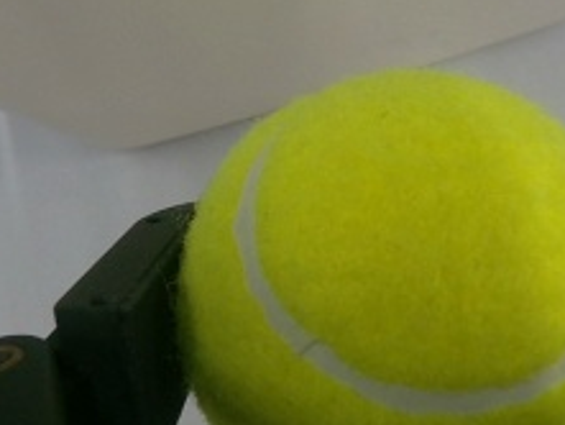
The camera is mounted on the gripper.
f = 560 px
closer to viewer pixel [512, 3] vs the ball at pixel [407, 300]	The ball at pixel [407, 300].
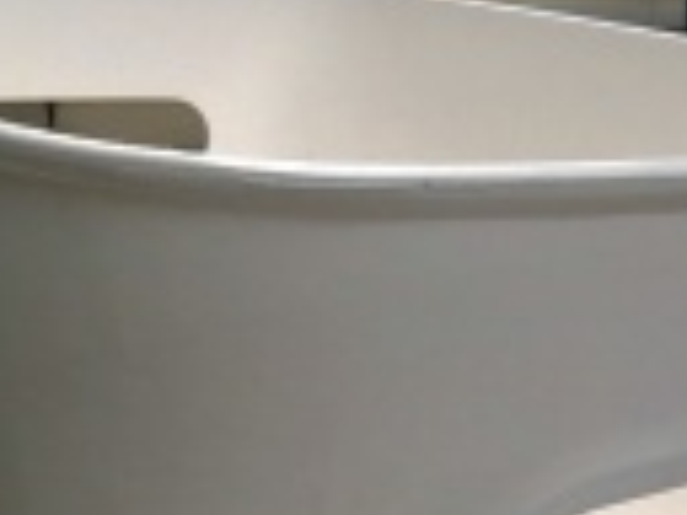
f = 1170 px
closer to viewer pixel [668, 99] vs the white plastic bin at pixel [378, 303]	The white plastic bin at pixel [378, 303].
